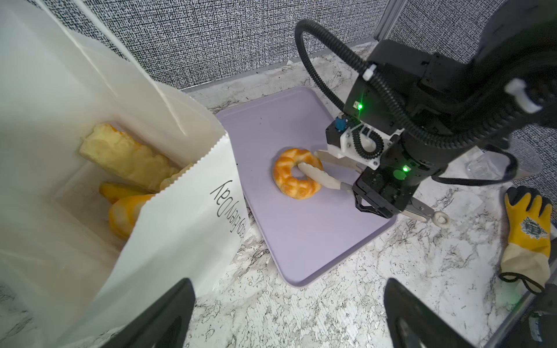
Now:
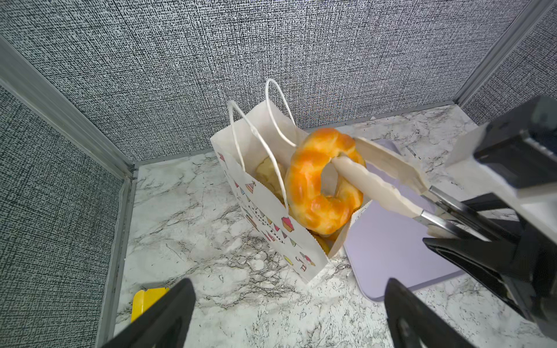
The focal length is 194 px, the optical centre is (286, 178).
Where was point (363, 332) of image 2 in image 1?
[289, 327]
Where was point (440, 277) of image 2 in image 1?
[369, 236]
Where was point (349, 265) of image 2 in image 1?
[268, 250]
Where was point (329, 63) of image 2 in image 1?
out of view
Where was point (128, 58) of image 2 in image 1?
out of view
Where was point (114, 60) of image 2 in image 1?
out of view
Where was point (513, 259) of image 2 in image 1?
moved
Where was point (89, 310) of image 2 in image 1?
out of view
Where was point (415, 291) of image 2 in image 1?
[345, 259]
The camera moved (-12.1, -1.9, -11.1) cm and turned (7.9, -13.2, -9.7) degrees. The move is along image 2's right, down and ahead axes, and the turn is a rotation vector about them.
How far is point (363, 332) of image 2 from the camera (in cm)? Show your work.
Match in image 1: (289, 327)
Lens distortion: small, but non-square pixels can throw off triangulation
Depth ≈ 38.2 cm
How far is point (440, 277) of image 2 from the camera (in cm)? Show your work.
Match in image 1: (369, 236)
Lens distortion: small, but non-square pixels can throw off triangulation
Depth ≈ 42.8 cm
